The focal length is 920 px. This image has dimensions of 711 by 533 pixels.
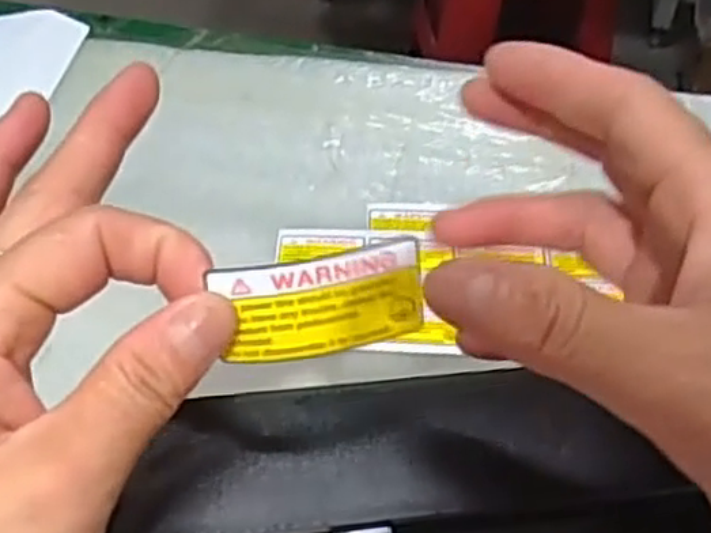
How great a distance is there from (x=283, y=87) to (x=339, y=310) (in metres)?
0.455

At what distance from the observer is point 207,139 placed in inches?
23.54

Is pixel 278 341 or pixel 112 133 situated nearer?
pixel 278 341

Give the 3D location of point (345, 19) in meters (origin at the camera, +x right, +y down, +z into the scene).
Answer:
(-0.023, -0.601, 2.234)

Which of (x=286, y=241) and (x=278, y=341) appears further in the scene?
(x=286, y=241)

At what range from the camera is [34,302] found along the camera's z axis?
0.623 ft

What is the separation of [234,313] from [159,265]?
2.1 cm

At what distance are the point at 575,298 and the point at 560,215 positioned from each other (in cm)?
7.1

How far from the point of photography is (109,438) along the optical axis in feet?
0.601

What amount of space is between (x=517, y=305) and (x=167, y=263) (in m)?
0.079

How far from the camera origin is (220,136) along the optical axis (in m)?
0.600

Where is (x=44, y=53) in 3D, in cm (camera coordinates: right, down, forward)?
(-22.8, -15.6, 66.2)

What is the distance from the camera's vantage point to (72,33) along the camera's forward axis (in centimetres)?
67.7

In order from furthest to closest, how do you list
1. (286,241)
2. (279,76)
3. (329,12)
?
(329,12), (279,76), (286,241)

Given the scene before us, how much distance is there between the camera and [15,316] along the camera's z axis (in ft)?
0.610

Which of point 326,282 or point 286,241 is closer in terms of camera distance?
point 326,282

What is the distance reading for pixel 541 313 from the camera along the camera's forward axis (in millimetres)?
185

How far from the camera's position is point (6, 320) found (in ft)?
0.605

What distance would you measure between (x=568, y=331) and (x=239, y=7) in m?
2.064

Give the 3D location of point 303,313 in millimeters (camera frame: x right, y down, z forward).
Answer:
(-12, 11, 208)

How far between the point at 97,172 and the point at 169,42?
19.18 inches

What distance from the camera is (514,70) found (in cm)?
24.3

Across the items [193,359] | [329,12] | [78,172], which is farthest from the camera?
[329,12]
